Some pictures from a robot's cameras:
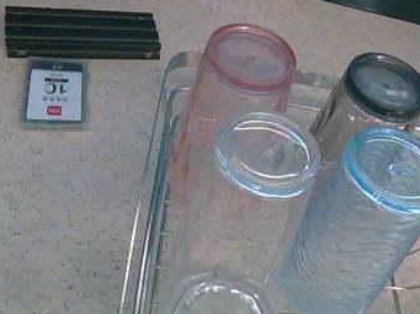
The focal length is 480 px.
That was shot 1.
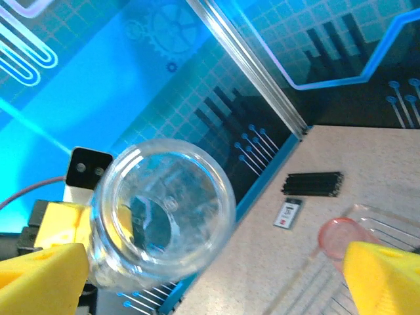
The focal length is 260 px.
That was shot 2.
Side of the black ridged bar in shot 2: right.
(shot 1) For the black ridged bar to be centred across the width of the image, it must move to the right.
